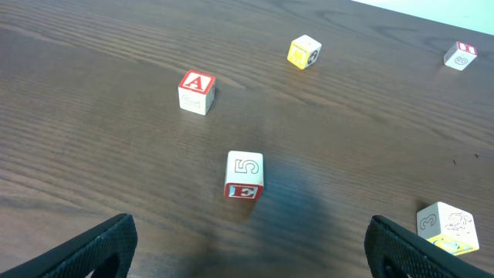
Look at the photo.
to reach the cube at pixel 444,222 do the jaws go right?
Yes
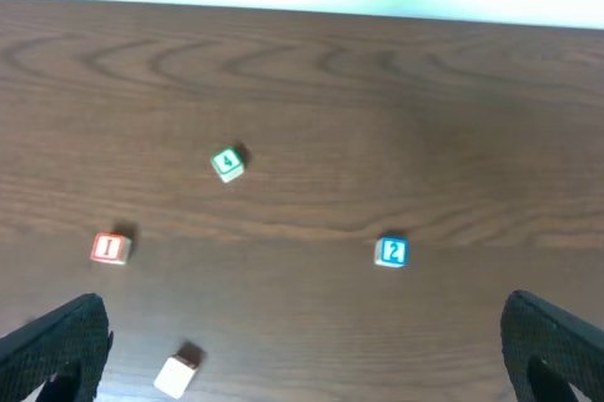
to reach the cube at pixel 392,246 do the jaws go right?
Yes
